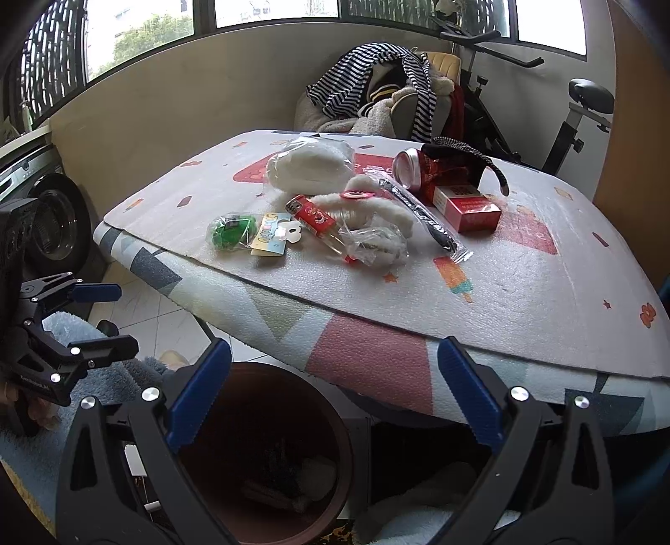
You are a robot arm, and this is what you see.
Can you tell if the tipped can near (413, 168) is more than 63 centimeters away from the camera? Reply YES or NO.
NO
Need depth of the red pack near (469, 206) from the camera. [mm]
238 millimeters
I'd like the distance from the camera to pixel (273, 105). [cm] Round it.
101 centimeters
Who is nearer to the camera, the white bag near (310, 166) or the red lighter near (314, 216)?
the red lighter
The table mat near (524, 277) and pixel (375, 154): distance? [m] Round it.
0.37 meters
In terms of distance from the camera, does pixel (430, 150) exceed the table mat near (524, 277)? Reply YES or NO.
YES
